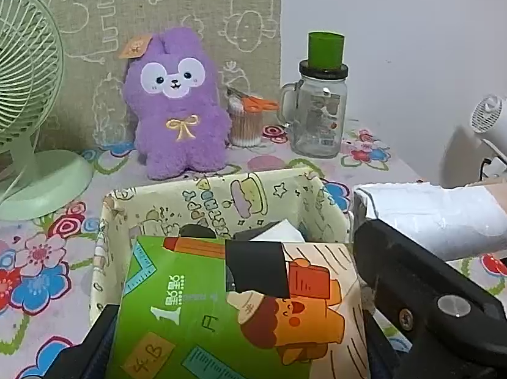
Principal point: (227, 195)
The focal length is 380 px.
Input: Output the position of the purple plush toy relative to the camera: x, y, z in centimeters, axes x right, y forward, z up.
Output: -8.7, 49.0, 17.6
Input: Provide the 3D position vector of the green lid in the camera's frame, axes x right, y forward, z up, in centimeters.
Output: 12.3, 47.0, 23.3
